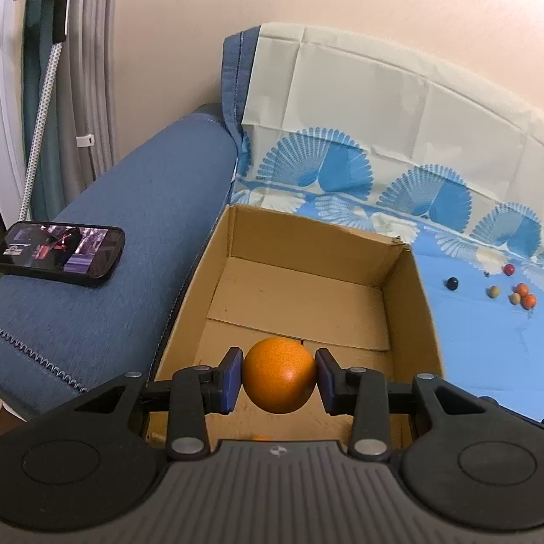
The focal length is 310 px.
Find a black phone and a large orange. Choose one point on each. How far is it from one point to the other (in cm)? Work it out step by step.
Black phone: at (62, 252), depth: about 25.7 cm
Large orange: at (279, 373), depth: about 12.5 cm
Gap in the image plane: about 22.9 cm
Depth gap = 25.7 - 12.5 = 13.2 cm
Straight-line distance = sqrt(gap in the image plane^2 + depth gap^2) = sqrt(22.9^2 + 13.2^2) = 26.4 cm
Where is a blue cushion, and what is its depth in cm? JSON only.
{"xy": [42, 340], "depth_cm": 20.5}
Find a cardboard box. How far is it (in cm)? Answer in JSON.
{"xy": [342, 289], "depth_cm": 50.0}
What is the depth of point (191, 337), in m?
0.341
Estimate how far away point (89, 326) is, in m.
0.241
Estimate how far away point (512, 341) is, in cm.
50.8
